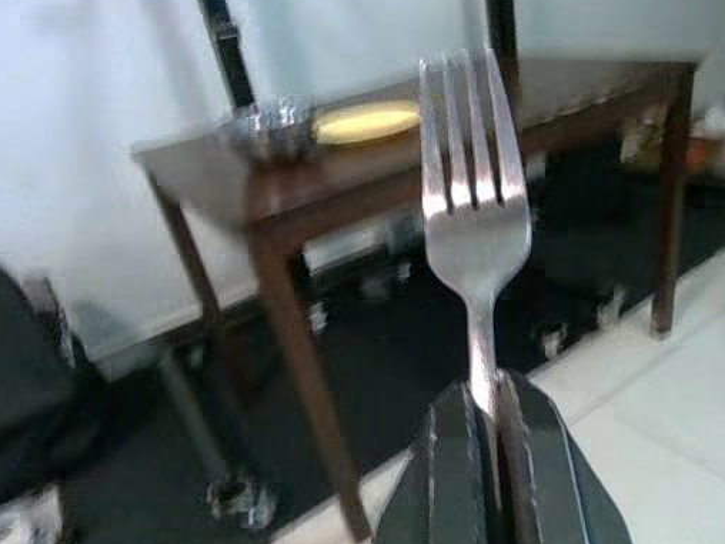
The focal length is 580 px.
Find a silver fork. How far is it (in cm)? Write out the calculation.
Location: (477, 223)
Edges: (425, 241), (530, 234)
Size in pixels = √((530 − 425)² + (241 − 234)²) = 105 px
Real size ≈ 2.3 cm
Distance = focal length × real size ÷ size in pixels = 580 × 2.3 ÷ 105 = 12.7 cm
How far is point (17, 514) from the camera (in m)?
1.095
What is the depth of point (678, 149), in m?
1.121
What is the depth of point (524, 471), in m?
0.078
